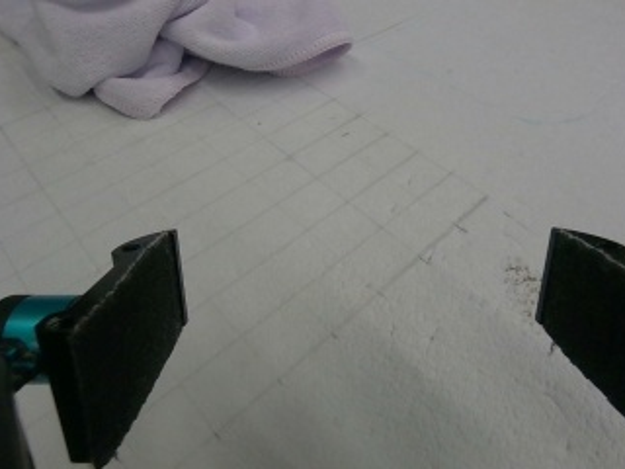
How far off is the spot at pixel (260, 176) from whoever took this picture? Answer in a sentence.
The distance from the camera to the spot at pixel (260, 176) comes out to 7.6 inches.
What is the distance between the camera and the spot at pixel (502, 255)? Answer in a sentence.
The estimated depth of the spot at pixel (502, 255) from the camera is 6.5 inches.
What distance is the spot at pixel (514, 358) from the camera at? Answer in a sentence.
The picture puts the spot at pixel (514, 358) at a depth of 5.5 inches.
